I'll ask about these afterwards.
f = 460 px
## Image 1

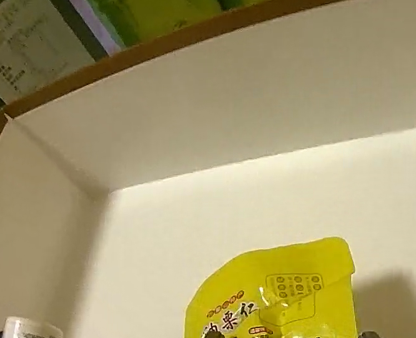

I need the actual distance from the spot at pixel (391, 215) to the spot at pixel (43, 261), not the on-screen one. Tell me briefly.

The distance is about 25.2 centimetres.

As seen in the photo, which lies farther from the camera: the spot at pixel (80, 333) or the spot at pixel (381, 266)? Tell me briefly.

The spot at pixel (80, 333) is the more distant one.

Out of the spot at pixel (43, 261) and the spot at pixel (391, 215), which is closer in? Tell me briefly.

That would be the spot at pixel (391, 215).

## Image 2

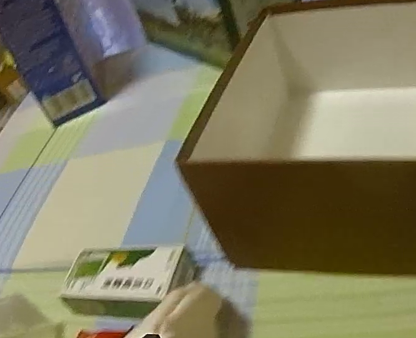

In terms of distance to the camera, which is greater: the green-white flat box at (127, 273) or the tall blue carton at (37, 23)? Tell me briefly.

The more distant is the tall blue carton.

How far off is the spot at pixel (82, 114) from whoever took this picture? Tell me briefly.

Somewhere near 67.5 centimetres.

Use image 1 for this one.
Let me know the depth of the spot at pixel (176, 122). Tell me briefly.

About 31.4 centimetres.

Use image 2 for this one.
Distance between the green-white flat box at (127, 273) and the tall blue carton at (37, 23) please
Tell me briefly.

Around 38.7 centimetres, point to point.

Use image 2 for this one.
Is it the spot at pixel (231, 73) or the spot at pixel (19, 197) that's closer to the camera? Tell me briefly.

the spot at pixel (231, 73)

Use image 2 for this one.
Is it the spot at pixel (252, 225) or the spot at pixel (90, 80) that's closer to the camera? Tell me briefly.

the spot at pixel (252, 225)

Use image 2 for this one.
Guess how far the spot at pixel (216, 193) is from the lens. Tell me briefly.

Roughly 31.6 centimetres.

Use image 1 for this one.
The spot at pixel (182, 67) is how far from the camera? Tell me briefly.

Depth: 27.6 centimetres.

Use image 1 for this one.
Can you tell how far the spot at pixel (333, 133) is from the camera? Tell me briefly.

About 29.7 centimetres from the camera.

